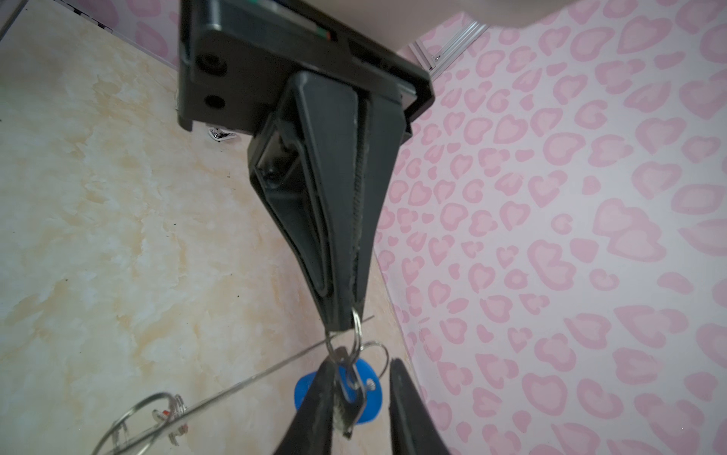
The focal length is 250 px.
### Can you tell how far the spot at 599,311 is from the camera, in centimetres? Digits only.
46

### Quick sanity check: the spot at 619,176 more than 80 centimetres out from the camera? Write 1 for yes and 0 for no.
0

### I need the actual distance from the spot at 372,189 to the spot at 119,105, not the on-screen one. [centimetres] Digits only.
52

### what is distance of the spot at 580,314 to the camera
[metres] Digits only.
0.48

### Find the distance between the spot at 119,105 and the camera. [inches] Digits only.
16

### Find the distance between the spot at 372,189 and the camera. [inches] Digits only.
4

